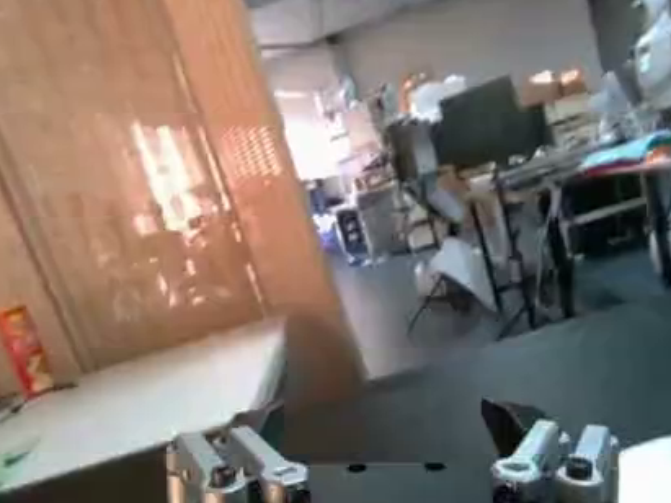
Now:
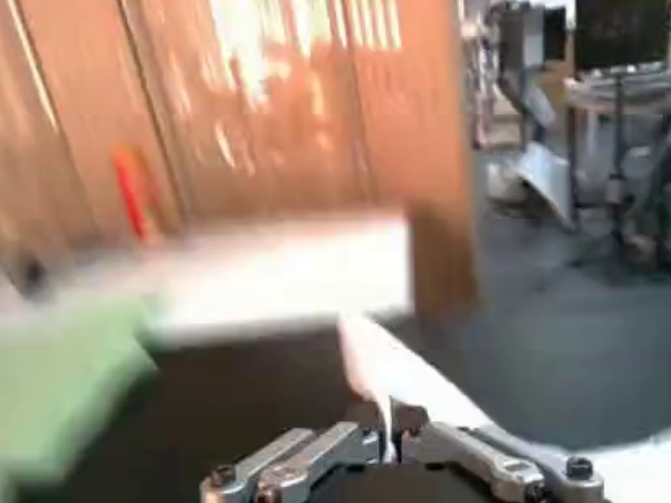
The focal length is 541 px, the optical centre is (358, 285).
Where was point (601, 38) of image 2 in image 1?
[467, 141]
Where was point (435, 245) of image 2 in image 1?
[323, 352]
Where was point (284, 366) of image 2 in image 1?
[124, 497]
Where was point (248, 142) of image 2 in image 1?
[141, 286]
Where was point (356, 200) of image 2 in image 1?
[248, 321]
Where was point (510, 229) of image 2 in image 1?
[443, 322]
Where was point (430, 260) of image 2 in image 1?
[322, 366]
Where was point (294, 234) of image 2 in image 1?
[180, 365]
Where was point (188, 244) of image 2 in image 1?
[79, 393]
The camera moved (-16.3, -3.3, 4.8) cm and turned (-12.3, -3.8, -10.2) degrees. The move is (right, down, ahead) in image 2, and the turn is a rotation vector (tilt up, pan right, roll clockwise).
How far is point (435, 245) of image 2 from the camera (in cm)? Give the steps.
Match in image 1: (323, 352)
Lens distortion: small
Corrected for the turn = (323, 352) rotated by (12.3, 3.8, 10.2) degrees = (358, 232)
Shift in x = 358 - 435 = -77 px
Pixels from centre = 358 - 358 = 0 px
Depth = (focal length · move right - pixels from centre · move ahead) / shift = (541 · (-16.3) - 0 · 4.8) / (-77) = (-8818.3 - 0) / (-77) = -8818.3 / (-77) = 114.5 cm
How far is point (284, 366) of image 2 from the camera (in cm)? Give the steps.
Match in image 1: (124, 497)
Lens distortion: small
Corrected for the turn = (124, 497) rotated by (12.3, 3.8, 10.2) degrees = (154, 331)
Shift in x = 154 - 284 = -130 px
Pixels from centre = 154 - 358 = -204 px
Depth = (focal length · move right - pixels from centre · move ahead) / shift = (541 · (-16.3) - (-204) · 4.8) / (-130) = (-8818.3 - (-979.2)) / (-130) = -7839.1 / (-130) = 60.3 cm
